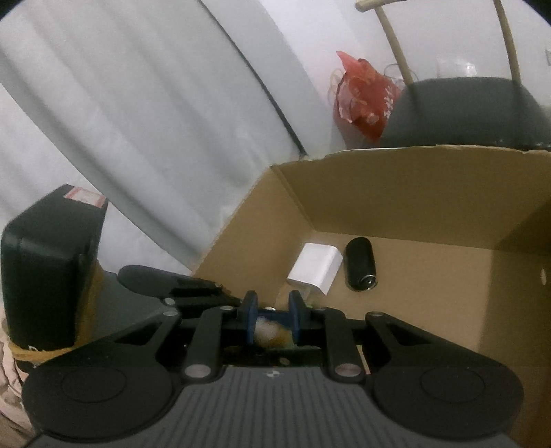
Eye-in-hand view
1. Estimate the extra distance from the camera to the surface at <118, 55> compared with the surface at <425, 126>. Round it. Use a full sentence.
The surface at <118, 55> is farther from the camera than the surface at <425, 126> by 27 centimeters.
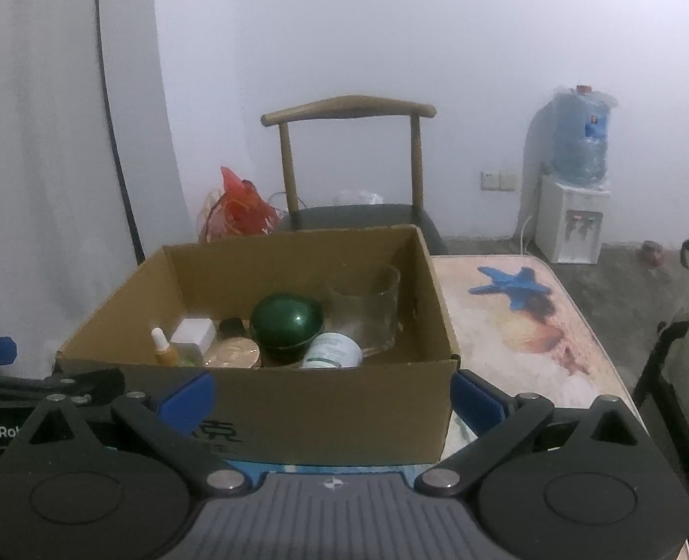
2. Estimate the extra distance from the camera to the surface at <413, 97> compared with the surface at <357, 339>. Round it. Use a full sentence.
The surface at <413, 97> is farther from the camera than the surface at <357, 339> by 110 centimeters.
